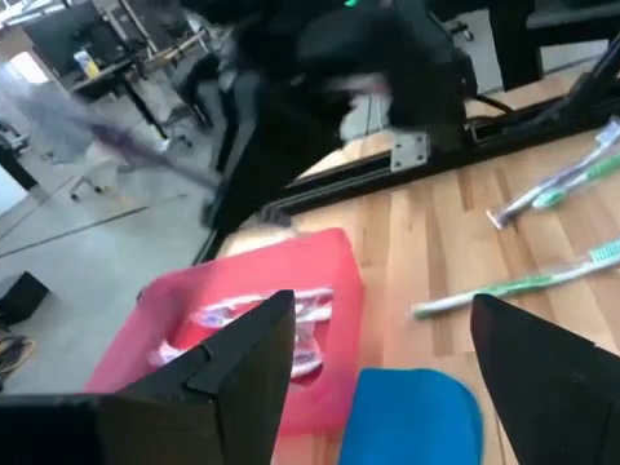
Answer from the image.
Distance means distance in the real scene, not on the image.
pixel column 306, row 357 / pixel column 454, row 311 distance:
13.9 cm
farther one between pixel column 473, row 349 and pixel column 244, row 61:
pixel column 473, row 349
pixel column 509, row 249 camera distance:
38.2 cm
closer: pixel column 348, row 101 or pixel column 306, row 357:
pixel column 348, row 101
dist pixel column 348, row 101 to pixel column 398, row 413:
23.0 cm
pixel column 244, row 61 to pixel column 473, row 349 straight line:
26.5 cm
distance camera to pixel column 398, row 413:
30.7 cm
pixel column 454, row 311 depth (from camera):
35.9 cm
